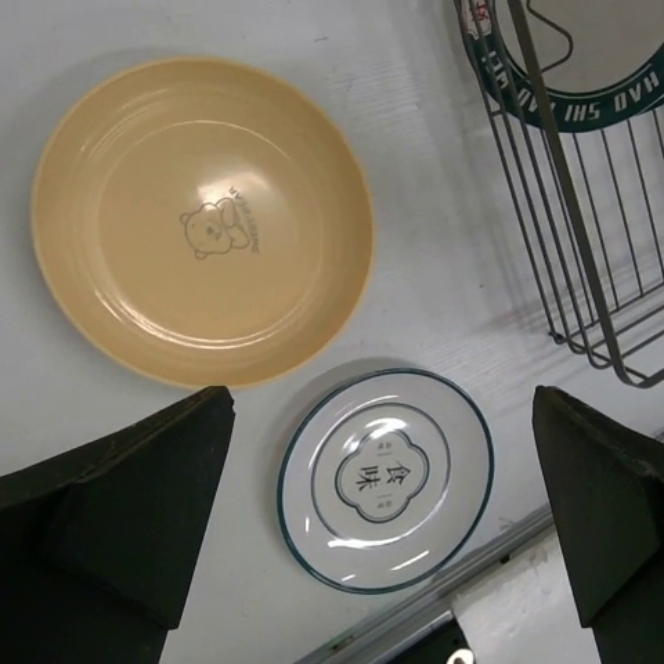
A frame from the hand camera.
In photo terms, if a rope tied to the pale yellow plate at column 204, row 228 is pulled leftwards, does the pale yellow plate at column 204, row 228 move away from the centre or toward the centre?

away from the centre

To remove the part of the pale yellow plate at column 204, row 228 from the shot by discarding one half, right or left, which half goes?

left

